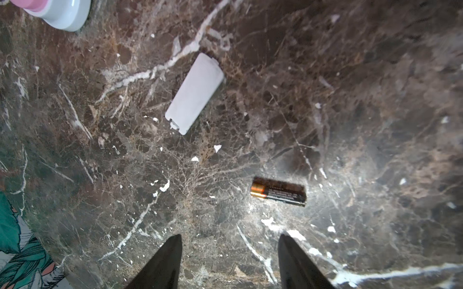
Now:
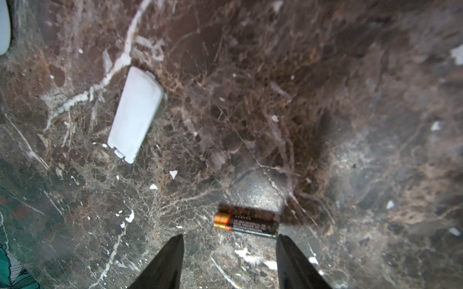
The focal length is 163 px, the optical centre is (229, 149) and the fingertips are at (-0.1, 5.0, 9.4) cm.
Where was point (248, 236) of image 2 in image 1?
[276, 206]
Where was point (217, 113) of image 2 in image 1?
[268, 97]
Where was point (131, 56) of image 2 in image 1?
[200, 45]
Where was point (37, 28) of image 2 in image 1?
[115, 12]
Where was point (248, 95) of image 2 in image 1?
[298, 85]
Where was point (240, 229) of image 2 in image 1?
[273, 197]
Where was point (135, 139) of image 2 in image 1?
[191, 113]
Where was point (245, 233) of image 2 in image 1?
[277, 201]
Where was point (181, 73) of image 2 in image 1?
[243, 62]
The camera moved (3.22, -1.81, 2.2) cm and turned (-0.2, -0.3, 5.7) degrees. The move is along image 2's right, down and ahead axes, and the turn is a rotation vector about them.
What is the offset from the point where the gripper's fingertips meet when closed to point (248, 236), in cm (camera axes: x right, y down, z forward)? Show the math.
Match in image 1: (276, 206)
Lens distortion: small
Without the rotation = (276, 206) rotated by (0.2, 0.3, -5.7) degrees = (282, 200)
Disparity in y = 200 − 236 = -36 px
Pixels from centre = 200 − 149 = 51 px
Depth = (focal length × move down − pixels from centre × move ahead) / disparity = (163 × (-1.81) − 51 × 2.2) / (-36) = (-295.03 − 112.2) / (-36) = -407.23 / (-36) = 11.3 cm
Right of the camera ≈ 1.3 cm
Down from the camera ≈ 5.6 cm
Offset = (right, down, depth) − fingertips = (1.3, 5.6, 11.3) − (-0.1, 5.0, 9.4) = (1.4, 0.6, 1.9) cm
Would closing now pinch that exact spot? maybe
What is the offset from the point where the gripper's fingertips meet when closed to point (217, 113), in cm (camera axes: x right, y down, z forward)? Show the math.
Match in image 1: (268, 97)
Lens distortion: small
Without the rotation = (268, 97) rotated by (0.2, 0.3, -5.7) degrees = (264, 93)
Disparity in x = 264 − 217 = 47 px
Pixels from centre = 264 − 229 = 35 px
Depth = (focal length × move right − pixels from centre × move ahead) / disparity = (163 × 3.22 − 35 × 2.2) / 47 = (524.86 − 77) / 47 = 447.86 / 47 = 9.5 cm
Right of the camera = (x − centre x) × depth / focal length = (217 − 229) × 9.5 / 163 = -0.7 cm
Down from the camera = (y − centre y) × depth / focal length = (113 − 149) × 9.5 / 163 = -2.1 cm
Offset = (right, down, depth) − fingertips = (-0.7, -2.1, 9.5) − (-0.1, 5.0, 9.4) = (-0.6, -7.1, 0.1) cm
Would closing now pinch that exact spot? no
